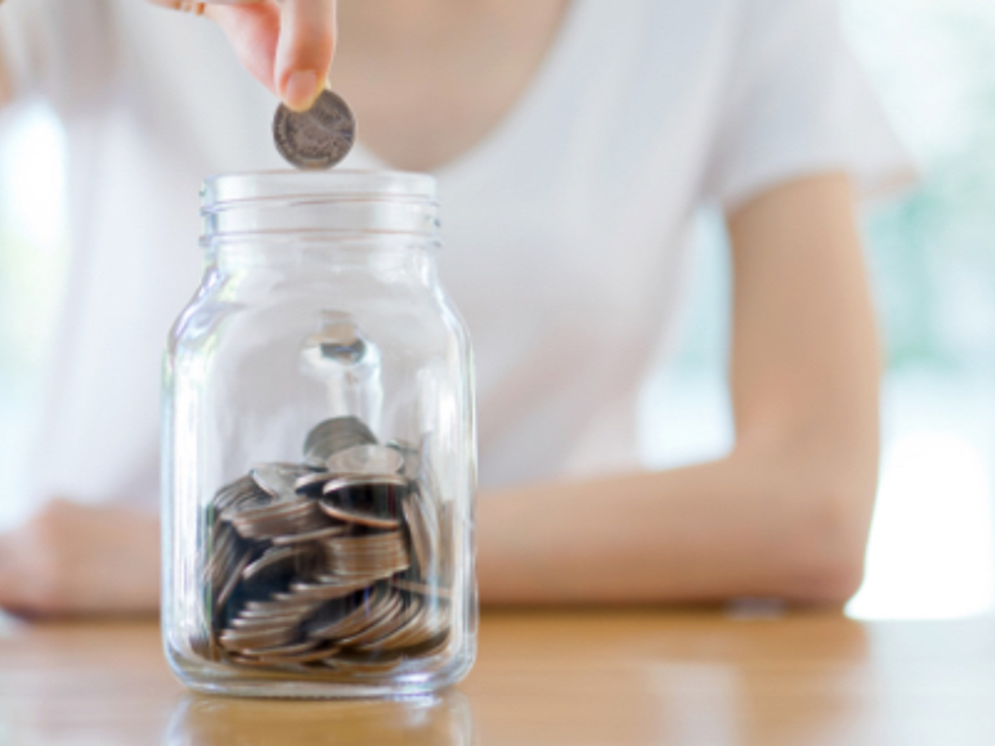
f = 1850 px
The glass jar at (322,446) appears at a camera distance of 50 centimetres.
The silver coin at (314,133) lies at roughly 57 centimetres from the camera.
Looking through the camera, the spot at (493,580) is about 74 centimetres away.
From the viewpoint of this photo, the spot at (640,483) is 78 centimetres away.
